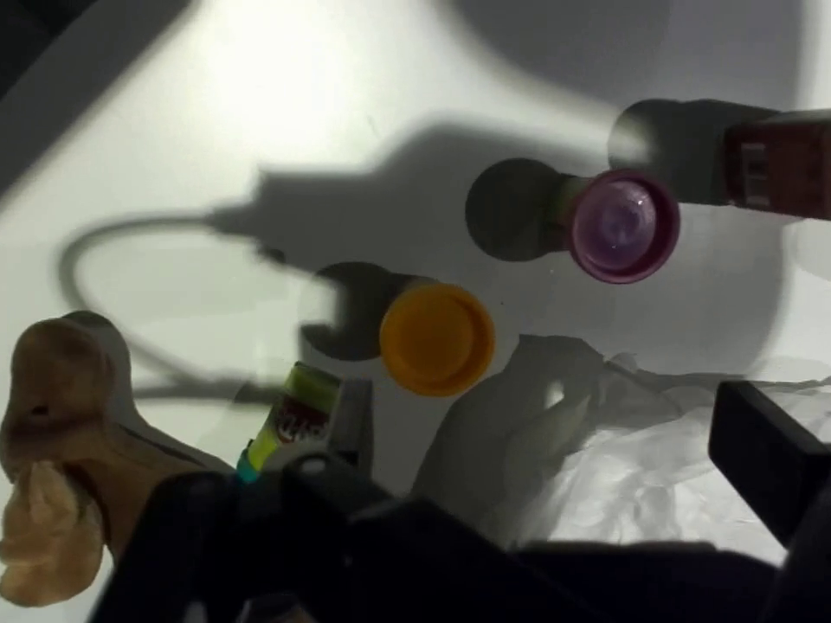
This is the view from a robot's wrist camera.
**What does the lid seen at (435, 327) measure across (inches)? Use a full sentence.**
Measured across, the lid seen at (435, 327) comes to 2.0 in.

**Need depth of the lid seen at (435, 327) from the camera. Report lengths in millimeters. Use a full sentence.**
Looking through the camera, the lid seen at (435, 327) is about 277 mm away.

